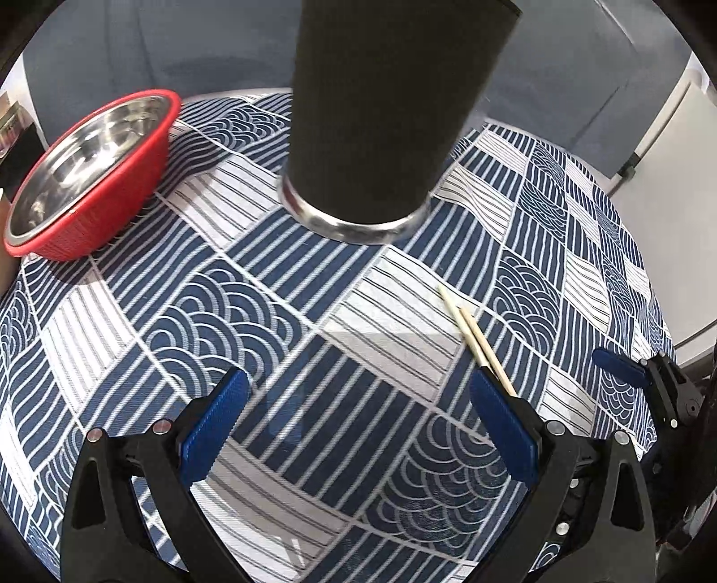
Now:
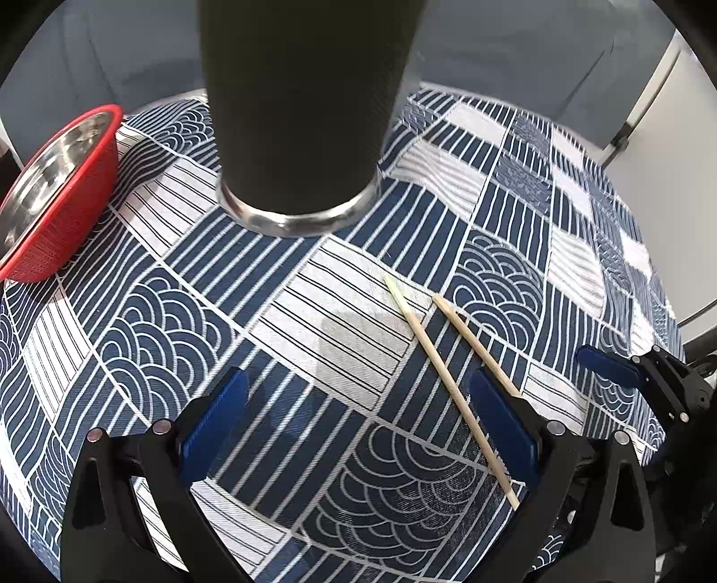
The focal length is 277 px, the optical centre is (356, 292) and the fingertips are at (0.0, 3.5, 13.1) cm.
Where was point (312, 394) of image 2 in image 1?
[380, 387]
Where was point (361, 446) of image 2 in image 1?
[422, 435]
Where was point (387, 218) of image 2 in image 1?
[437, 234]
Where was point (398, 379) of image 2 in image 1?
[452, 374]
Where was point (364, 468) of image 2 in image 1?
[423, 455]
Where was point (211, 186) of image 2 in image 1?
[271, 187]
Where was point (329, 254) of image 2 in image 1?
[391, 262]
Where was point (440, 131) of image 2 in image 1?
[473, 157]
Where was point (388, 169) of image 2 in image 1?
[434, 189]
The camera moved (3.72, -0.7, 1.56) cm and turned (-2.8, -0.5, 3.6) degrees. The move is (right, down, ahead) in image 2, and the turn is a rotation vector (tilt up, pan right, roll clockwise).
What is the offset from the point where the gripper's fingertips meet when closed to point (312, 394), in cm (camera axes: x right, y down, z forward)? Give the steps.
In image 1: (380, 387)
Lens distortion: small
Without the rotation = (380, 387) rotated by (2.8, 0.5, -3.6) degrees = (387, 370)
Parallax in x = 387 − 312 = 75 px
Pixels from centre = 387 − 356 = 31 px
Depth = (focal length × move right − pixels from centre × move ahead) / parallax = (277 × 3.72 − 31 × 1.56) / 75 = (1030.44 − 48.36) / 75 = 982.08 / 75 = 13.1 cm
Right of the camera ≈ -2.2 cm
Down from the camera ≈ 5.1 cm
From the fingertips = (right, down, depth) − fingertips = (-2.2, 5.1, 13.1) − (0.0, 3.5, 13.1) = (-2.2, 1.6, 0.0) cm
Would the fingertips close on that exact spot? maybe
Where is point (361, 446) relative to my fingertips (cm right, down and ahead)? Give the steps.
In image 1: (422, 435)
Lens distortion: too large to triangulate
Depth ≈ 11.5 cm
Right of the camera ≈ 0.2 cm
Down from the camera ≈ 7.2 cm
From the fingertips = (right, down, depth) − fingertips = (0.2, 7.2, 11.5) − (0.0, 3.5, 13.1) = (0.2, 3.7, -1.6) cm
Would the fingertips close on that exact spot? no
